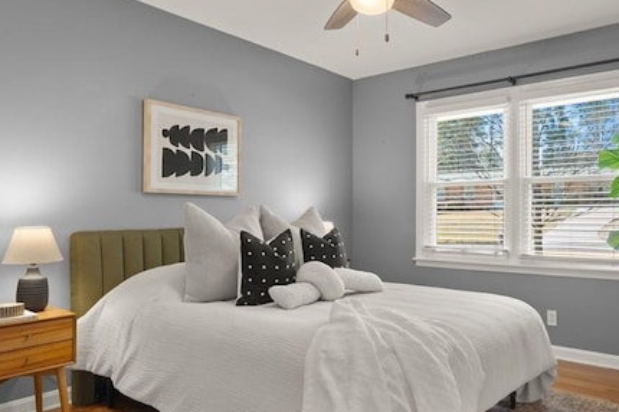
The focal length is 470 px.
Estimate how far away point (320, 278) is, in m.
2.74
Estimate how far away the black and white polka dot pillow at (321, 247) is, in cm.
307.2
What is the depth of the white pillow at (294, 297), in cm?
251.2
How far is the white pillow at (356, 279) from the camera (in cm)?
298.3
